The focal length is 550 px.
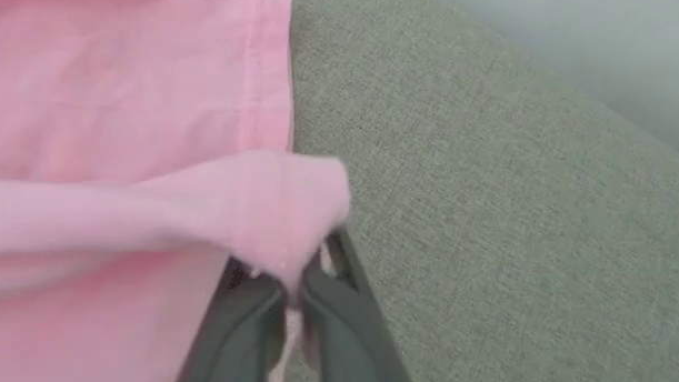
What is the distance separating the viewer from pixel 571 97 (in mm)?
308

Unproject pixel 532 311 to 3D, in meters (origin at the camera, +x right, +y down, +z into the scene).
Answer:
(0.084, 0.053, 0.256)

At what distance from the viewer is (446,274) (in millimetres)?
247

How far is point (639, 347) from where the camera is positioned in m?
0.270

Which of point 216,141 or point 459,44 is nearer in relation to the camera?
point 216,141

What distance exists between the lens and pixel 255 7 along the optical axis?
0.254m

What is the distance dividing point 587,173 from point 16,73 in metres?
0.272

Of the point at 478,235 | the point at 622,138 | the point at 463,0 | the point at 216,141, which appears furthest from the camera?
the point at 463,0

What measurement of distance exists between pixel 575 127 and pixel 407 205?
0.379 ft

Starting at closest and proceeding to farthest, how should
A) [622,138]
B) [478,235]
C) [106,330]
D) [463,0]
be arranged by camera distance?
[106,330]
[478,235]
[622,138]
[463,0]

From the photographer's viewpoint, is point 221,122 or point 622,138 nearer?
point 221,122

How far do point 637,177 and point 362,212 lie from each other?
161mm

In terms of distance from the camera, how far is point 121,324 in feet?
0.622

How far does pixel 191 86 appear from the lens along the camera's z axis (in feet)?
0.752

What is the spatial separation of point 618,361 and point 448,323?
85 millimetres

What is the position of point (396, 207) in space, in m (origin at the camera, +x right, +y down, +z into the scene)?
(0.025, 0.007, 0.248)

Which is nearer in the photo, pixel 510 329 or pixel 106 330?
pixel 106 330

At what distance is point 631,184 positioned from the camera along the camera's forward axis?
30.1cm

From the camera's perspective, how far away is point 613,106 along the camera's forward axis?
461mm

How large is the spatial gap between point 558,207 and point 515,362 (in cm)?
7.9

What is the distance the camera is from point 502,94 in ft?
0.957

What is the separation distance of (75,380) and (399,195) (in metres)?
0.147

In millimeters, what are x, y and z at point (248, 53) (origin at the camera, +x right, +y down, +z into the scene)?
(-42, -62, 243)
